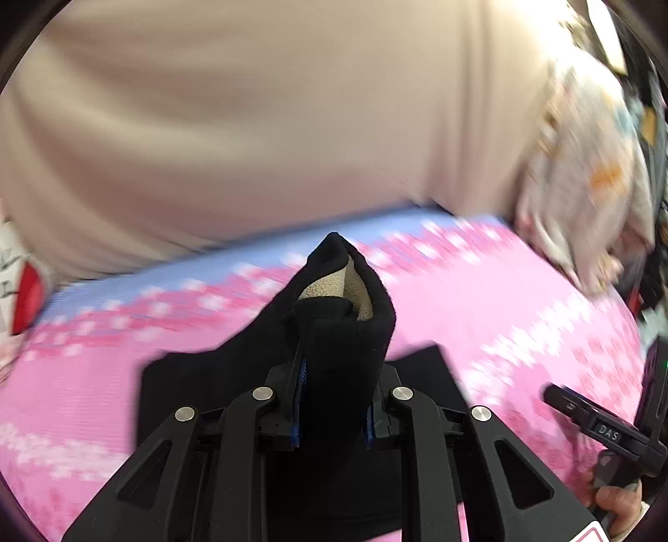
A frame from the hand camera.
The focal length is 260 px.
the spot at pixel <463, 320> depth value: 32 cm
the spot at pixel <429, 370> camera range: 26 cm
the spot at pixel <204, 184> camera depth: 33 cm
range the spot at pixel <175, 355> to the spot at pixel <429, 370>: 31 cm
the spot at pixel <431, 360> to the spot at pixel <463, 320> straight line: 9 cm
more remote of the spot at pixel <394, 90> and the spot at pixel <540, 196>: the spot at pixel <540, 196>
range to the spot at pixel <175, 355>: 28 cm
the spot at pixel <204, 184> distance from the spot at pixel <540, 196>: 68 cm
